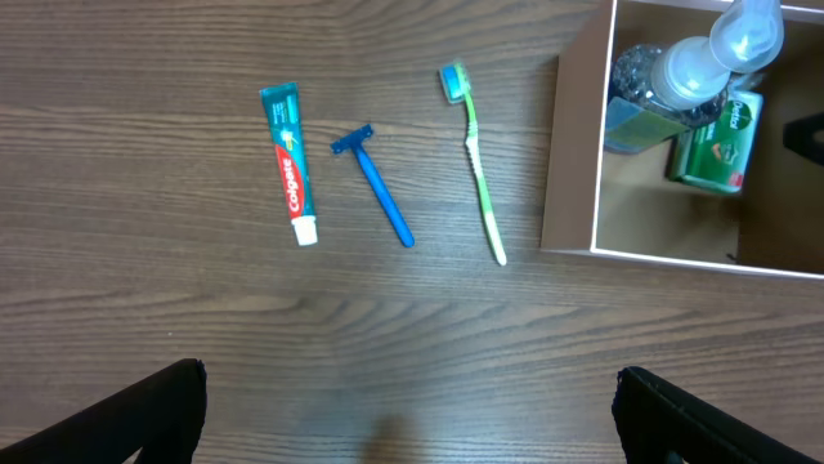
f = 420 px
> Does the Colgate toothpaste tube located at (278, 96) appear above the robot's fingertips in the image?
yes
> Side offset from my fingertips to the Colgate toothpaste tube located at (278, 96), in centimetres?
left: 12.0 cm
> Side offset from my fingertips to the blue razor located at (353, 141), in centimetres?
left: 5.2 cm
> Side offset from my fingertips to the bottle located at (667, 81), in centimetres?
right: 16.3 cm
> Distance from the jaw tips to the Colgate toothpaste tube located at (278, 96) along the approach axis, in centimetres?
31.7 cm
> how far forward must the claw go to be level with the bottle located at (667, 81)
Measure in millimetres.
209 mm
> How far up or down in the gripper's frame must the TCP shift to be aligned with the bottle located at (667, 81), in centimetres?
up: 4.2 cm
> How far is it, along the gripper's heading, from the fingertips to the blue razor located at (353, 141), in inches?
11.6 in
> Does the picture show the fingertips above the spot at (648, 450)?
yes
